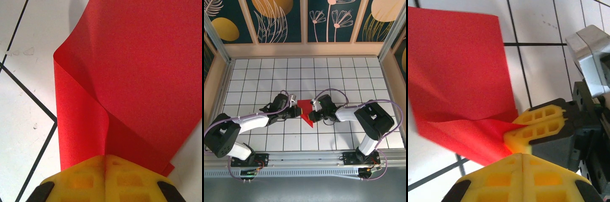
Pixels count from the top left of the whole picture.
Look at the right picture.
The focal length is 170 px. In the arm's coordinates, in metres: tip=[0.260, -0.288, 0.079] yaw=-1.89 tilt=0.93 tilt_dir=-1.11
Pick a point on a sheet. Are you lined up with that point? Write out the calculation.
Sheet: pixel (455, 71)
Spot straight below the gripper: (465, 149)
Gap right in the picture ~ -0.012 m
Gap up in the picture ~ 0.067 m
Picture right, in the arm's axes = (cos(yaw), sin(yaw)) = (cos(-1.89), sin(-1.89)) = (-0.314, -0.949)
Picture up, in the arm's axes = (-sin(yaw), cos(yaw)) = (0.949, -0.314)
Move = gap right * picture right + gap up * picture up = -0.012 * (-0.314, -0.949) + 0.067 * (0.949, -0.314) = (0.067, -0.010) m
New position = tip + move = (0.260, -0.288) + (0.067, -0.010) = (0.327, -0.298) m
Length of the move = sqrt(0.067**2 + (-0.010)**2) = 0.068 m
Lined up (within 0.02 m)? 0.068 >= 0.02, so no
